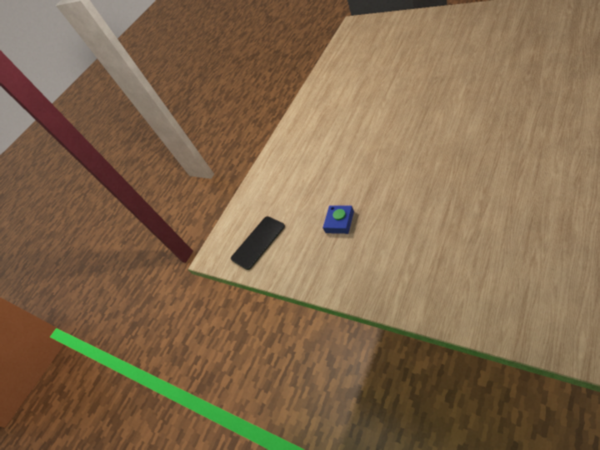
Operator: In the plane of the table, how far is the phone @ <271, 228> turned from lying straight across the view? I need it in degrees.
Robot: 51
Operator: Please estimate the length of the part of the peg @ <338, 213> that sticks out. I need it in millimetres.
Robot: 6
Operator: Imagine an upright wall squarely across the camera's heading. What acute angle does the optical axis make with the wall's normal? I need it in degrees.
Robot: 47
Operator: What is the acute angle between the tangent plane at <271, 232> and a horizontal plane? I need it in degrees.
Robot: 1
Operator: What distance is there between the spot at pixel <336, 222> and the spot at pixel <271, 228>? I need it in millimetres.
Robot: 187
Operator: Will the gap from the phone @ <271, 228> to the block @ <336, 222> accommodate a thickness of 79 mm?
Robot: Yes.
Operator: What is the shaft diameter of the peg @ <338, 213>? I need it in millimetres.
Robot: 31
